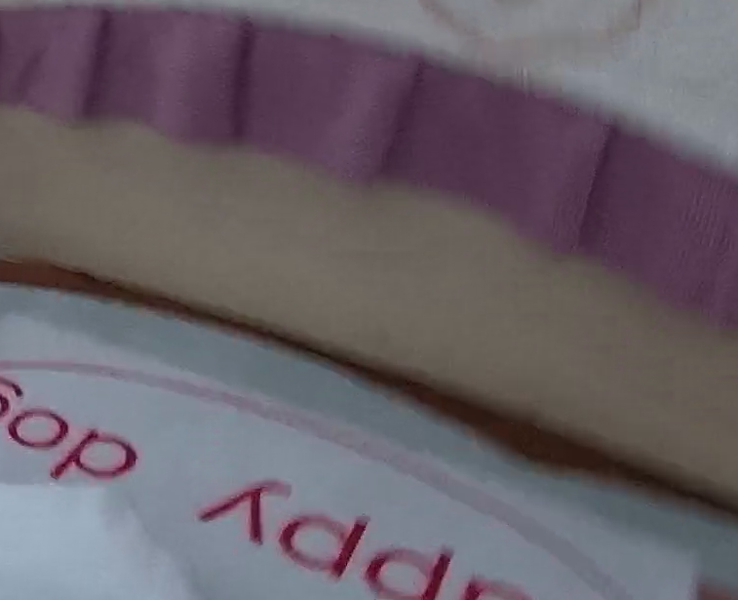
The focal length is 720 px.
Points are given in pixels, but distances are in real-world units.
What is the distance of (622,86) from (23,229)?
264mm

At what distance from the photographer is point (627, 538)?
230mm

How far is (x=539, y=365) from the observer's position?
0.263 meters

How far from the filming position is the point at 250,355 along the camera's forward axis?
27.9cm

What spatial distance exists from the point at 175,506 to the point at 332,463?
0.055m

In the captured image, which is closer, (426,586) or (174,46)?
(426,586)

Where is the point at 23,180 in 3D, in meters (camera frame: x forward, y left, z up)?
(0.303, 0.153, 0.060)

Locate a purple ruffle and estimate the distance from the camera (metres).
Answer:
(365, 115), 0.238 metres

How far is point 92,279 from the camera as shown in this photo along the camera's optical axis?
312 millimetres

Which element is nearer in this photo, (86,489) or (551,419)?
(86,489)

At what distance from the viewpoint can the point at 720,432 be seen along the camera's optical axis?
247 millimetres

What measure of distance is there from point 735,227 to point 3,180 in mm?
300

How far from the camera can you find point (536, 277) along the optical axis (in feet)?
0.814

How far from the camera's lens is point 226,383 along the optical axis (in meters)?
0.264

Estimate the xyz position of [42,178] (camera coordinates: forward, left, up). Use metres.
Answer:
(0.298, 0.141, 0.059)

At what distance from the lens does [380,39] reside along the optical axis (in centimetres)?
22.5

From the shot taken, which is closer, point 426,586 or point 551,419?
point 426,586

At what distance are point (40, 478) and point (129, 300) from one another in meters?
0.105
